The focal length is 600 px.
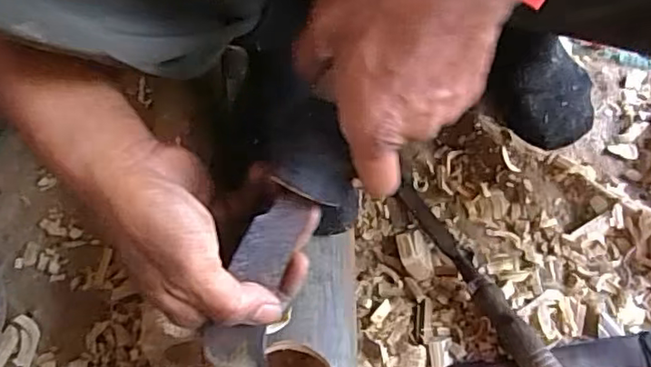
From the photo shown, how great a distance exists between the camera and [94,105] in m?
0.34

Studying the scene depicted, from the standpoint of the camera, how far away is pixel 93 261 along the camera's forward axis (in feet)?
1.75

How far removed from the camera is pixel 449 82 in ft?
0.97

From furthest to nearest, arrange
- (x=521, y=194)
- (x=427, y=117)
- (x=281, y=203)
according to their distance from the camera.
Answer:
(x=521, y=194) > (x=281, y=203) > (x=427, y=117)

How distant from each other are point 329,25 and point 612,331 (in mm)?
342

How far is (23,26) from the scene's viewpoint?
0.817 ft

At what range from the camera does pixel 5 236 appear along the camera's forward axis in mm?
558

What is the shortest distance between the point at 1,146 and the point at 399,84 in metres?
0.48

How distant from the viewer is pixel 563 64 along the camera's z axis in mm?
590

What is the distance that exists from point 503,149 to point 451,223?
8.9cm

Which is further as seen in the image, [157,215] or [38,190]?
[38,190]

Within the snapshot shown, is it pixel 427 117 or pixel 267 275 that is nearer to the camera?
pixel 427 117

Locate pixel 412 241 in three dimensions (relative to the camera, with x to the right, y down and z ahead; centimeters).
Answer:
(7.7, 5.0, 52.0)

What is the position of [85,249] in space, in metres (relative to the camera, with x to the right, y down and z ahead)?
(-0.212, 0.058, 0.543)

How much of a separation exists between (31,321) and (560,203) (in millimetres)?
466

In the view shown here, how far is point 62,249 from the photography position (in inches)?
21.56

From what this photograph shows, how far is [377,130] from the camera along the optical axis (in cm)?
29.8

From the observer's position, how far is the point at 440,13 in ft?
0.89

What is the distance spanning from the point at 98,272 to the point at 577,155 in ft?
1.48

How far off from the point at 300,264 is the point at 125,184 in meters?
0.11

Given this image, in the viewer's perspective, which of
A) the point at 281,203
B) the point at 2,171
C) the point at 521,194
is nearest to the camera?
the point at 281,203

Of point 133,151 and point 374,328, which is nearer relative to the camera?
point 133,151

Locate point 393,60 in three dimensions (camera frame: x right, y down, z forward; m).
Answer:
(0.033, -0.059, 0.284)
